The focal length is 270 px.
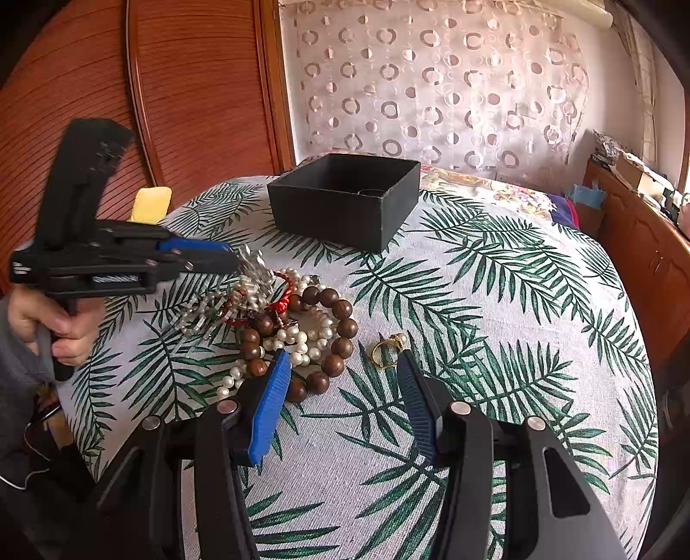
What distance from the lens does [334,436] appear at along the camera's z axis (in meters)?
0.128

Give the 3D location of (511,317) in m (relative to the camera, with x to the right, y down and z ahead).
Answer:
(0.128, 0.021, 0.174)

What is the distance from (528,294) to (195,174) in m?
1.129

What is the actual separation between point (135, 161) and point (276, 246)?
0.849 m

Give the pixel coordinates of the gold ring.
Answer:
(386, 346)

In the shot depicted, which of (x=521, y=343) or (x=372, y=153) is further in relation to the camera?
(x=372, y=153)

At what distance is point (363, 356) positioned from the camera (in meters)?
0.165

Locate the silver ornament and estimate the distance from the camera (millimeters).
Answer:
(254, 267), 186 millimeters

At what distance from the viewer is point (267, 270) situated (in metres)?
0.188

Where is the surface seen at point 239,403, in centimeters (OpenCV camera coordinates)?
(-3.6, 3.9, 8.0)

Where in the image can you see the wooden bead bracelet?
(336, 327)

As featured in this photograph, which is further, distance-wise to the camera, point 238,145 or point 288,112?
point 288,112

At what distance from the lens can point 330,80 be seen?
1.636m

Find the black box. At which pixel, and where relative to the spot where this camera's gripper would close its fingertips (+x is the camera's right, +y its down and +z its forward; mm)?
(345, 206), offset (0, -110, 95)

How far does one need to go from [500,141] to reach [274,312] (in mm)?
2070

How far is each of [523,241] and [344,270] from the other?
206 mm

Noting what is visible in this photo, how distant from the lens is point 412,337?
172 mm

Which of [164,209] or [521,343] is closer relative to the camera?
[521,343]

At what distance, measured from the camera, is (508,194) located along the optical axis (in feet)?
3.324

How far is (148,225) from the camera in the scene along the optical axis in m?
0.176

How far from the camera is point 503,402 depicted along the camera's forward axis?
0.421 feet
